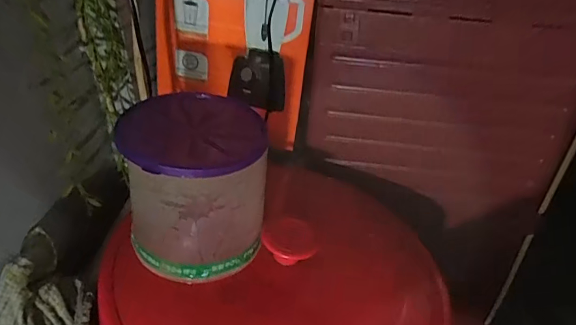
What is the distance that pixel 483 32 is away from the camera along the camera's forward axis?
1.890 feet

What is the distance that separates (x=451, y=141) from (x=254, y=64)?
1.008ft

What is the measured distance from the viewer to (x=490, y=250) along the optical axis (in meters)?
0.820

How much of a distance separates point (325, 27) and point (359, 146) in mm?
179

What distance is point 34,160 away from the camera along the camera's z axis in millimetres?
511

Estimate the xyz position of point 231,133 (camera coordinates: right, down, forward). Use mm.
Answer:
(-55, -28, 462)

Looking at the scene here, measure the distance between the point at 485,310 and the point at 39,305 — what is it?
777 millimetres

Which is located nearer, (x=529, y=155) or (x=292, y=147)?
(x=529, y=155)

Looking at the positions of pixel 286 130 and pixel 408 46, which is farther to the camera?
pixel 286 130

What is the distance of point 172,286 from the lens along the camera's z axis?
470 mm

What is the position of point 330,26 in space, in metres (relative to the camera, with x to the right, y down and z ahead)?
(0.059, -0.191, 0.662)

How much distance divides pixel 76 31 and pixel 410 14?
0.413 m

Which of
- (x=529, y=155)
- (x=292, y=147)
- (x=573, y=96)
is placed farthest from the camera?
(x=292, y=147)

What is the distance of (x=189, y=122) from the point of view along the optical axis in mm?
457

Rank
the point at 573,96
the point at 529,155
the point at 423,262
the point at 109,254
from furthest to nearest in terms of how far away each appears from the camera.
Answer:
the point at 529,155, the point at 573,96, the point at 423,262, the point at 109,254

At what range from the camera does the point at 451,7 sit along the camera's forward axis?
1.827ft

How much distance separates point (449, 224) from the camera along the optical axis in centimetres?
79.1

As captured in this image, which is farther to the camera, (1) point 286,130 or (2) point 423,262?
(1) point 286,130

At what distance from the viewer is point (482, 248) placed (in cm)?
82.1

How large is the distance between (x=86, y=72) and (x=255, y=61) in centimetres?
23.0

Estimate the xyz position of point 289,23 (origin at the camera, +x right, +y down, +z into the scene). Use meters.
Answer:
(0.002, -0.205, 0.695)

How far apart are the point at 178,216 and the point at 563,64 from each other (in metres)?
0.492

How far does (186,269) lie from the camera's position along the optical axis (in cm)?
46.5
